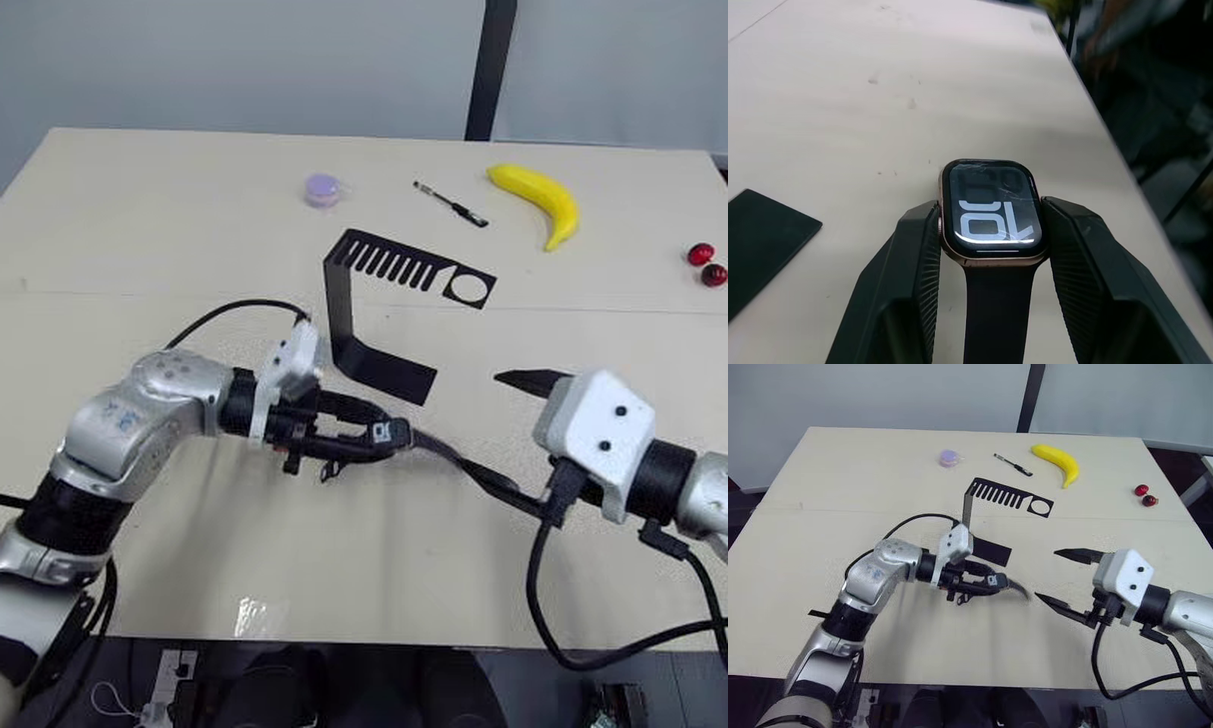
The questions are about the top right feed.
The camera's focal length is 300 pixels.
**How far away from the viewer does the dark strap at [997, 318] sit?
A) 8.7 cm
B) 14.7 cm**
A

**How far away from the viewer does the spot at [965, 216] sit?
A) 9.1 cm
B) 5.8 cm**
A

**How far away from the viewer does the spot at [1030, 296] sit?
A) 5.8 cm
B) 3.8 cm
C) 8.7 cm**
C

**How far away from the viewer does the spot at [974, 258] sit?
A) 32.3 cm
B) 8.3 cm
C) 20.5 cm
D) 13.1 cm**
B

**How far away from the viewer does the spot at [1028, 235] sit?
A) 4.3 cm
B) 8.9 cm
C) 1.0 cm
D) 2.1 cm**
B

